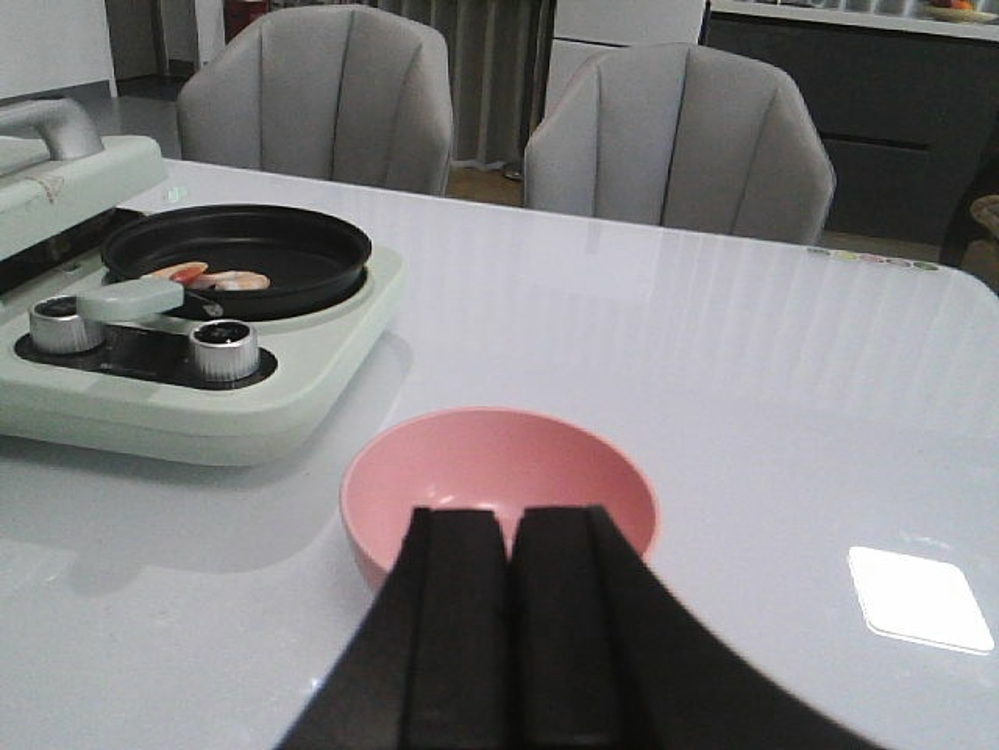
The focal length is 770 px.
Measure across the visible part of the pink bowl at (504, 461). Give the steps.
Real size ≈ 13.5 cm
Opposite edges: (342, 506), (638, 471)
Apparent size = √((638 - 342)² + (506 - 471)²) = 298 px
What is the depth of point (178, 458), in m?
0.38
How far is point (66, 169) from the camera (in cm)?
47.0
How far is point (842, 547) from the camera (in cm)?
40.7
